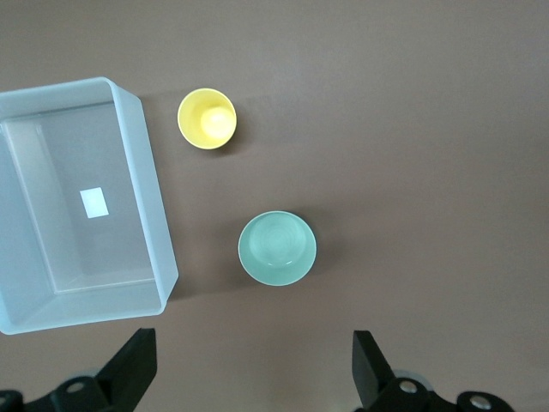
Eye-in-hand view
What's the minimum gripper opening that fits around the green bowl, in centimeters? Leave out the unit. 12.3
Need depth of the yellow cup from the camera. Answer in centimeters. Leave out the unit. 50.4
